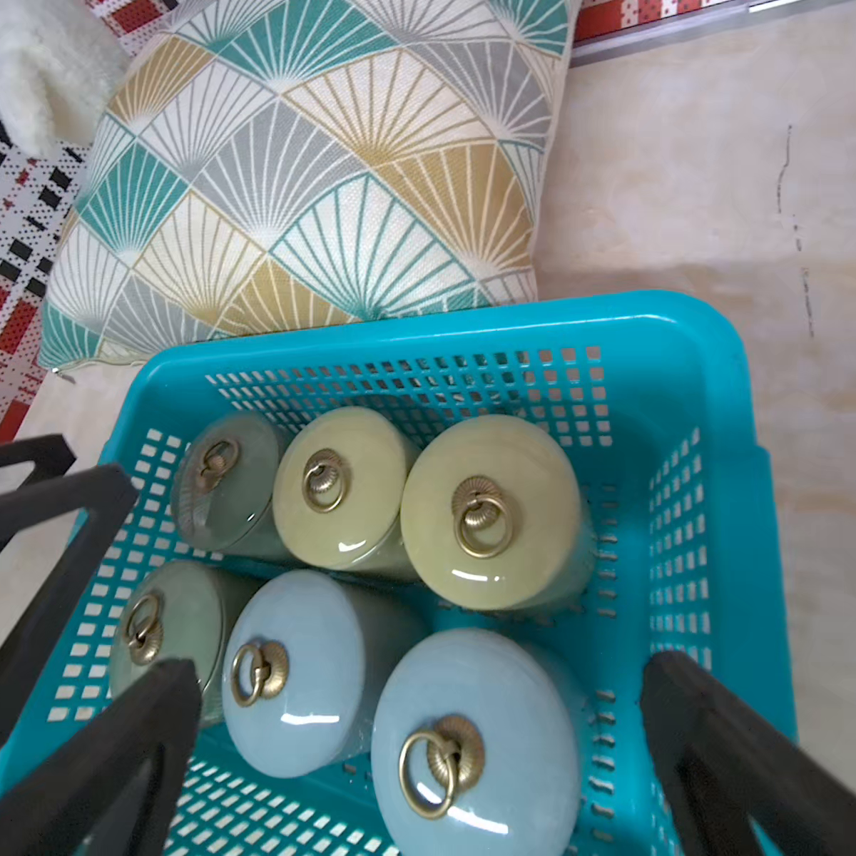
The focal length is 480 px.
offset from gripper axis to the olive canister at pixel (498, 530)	3.4 centimetres to the right / 3.6 centimetres down.
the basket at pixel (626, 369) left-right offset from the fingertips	9.5 centimetres to the right.
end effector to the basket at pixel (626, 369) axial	14.1 centimetres.
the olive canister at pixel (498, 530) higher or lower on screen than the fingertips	Higher.
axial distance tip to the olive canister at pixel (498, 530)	9.4 centimetres.
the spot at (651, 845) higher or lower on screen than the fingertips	Lower.
